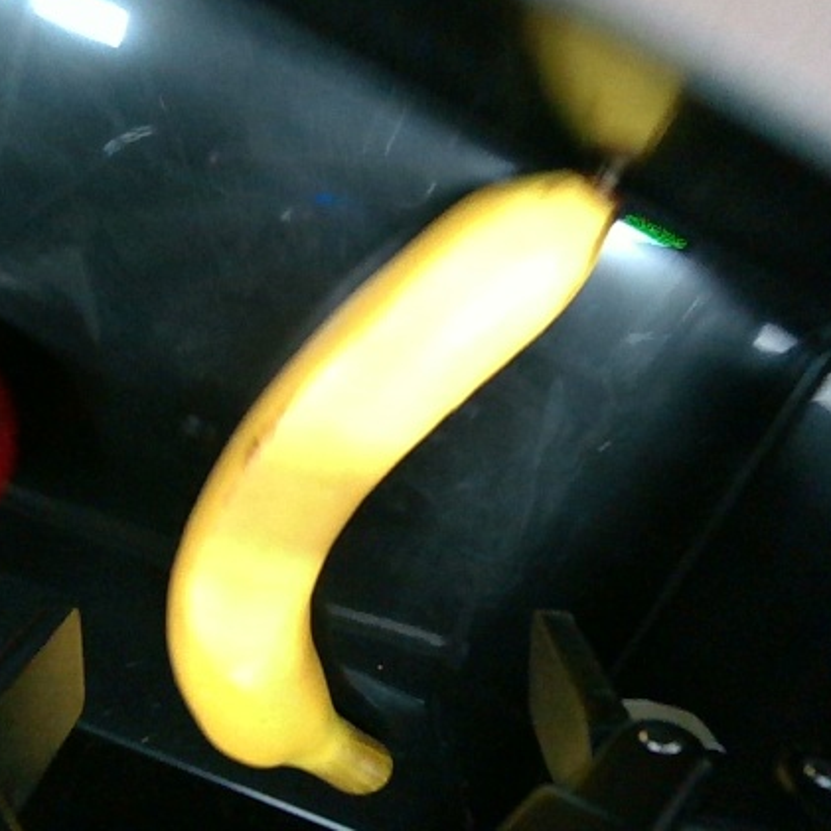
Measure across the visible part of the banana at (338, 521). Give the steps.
Real size ~ 16.4 cm
Endpoints: (243, 762), (470, 194)
Size in the image = sqrt((470 - 243)**2 + (762 - 194)**2) = 612 px
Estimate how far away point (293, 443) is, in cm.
17.9
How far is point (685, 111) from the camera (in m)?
0.116
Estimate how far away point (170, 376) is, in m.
0.215
